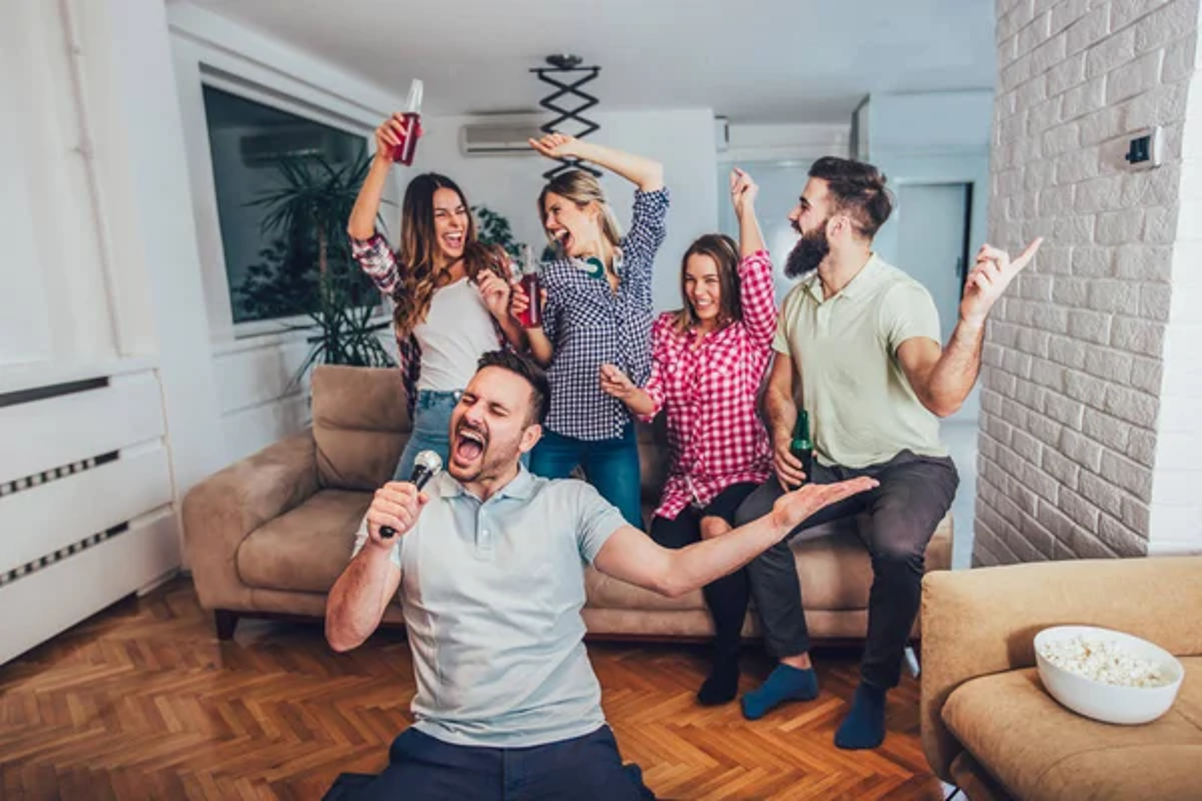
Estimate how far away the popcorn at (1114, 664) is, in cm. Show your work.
Opposite edges: (1042, 647), (1174, 676)
True span ~ 22.7 cm
Span in the image = sqrt((1174 - 1042)**2 + (676 - 647)**2) = 135 px
Focal length ~ 830 px
Depth = focal length * true span / span in the image = 830 * 22.7 / 135 = 139.6 cm
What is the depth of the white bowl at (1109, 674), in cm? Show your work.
Opposite edges: (1033, 643), (1183, 680)
True span ~ 24.8 cm
Span in the image = sqrt((1183 - 1033)**2 + (680 - 643)**2) = 154 px
Depth = focal length * true span / span in the image = 830 * 24.8 / 154 = 133.7 cm
